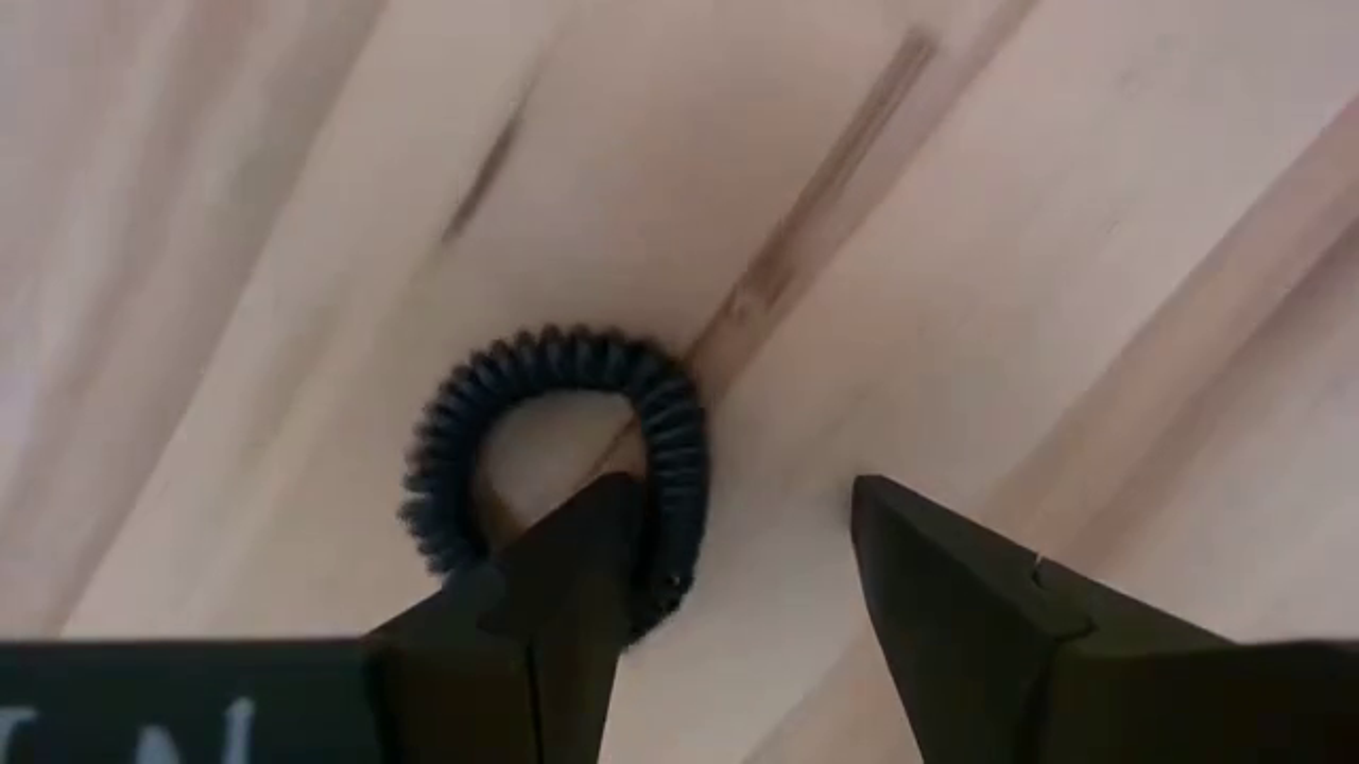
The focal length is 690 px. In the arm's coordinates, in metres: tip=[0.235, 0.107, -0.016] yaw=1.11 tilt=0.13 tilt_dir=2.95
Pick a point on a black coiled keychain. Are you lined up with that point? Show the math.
Black coiled keychain: pixel (555, 359)
Going straight down, the gripper lands at: (748, 501)
Error right in the image ≈ -0.029 m
Error up in the image ≈ 0.025 m
Image right, in the arm's axes = (cos(yaw), sin(yaw)) = (cos(1.11), sin(1.11)) = (0.445, 0.896)
Image up, in the arm's axes = (-sin(yaw), cos(yaw)) = (-0.896, 0.445)
Move = error right × image right + error up × image up = -0.029 × (0.445, 0.896) + 0.025 × (-0.896, 0.445) = (-0.035, -0.015) m
Target = tip + move = (0.235, 0.107) + (-0.035, -0.015) = (0.200, 0.092) m
Distance to move = √((-0.035)² + (-0.015)²) = 0.038 m
Lined up (within 0.02 m)? 0.038 ≥ 0.02, so no
